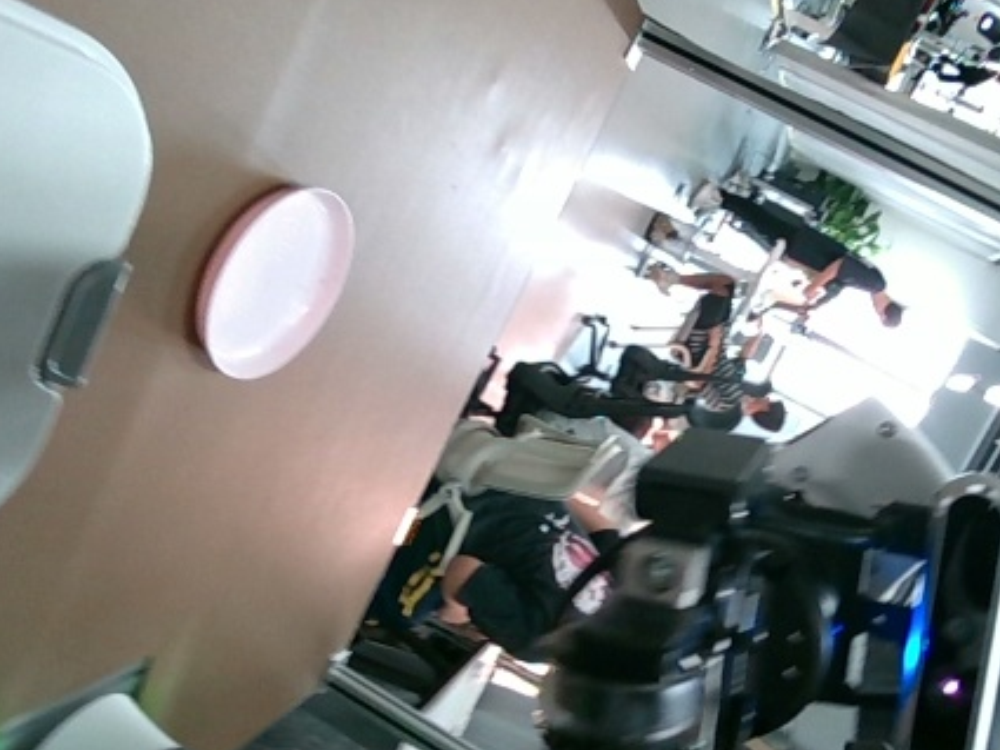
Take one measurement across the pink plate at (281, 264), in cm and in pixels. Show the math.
Physical size ≈ 18.4 cm
Opposite edges: (226, 372), (318, 189)
Size in the image = √((318 − 226)² + (372 − 189)²) = 205 px
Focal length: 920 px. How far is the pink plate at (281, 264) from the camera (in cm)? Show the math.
Distance from the camera = focal length × physical size / size in the image = 920 × 18.4 / 205 = 82.6 cm
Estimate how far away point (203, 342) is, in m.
0.77
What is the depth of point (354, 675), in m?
1.58
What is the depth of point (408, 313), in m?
1.15
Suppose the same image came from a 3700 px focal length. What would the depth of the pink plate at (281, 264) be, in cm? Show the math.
Distance from the camera = focal length × physical size / size in the image = 3700 × 18.4 / 205 = 332.1 cm
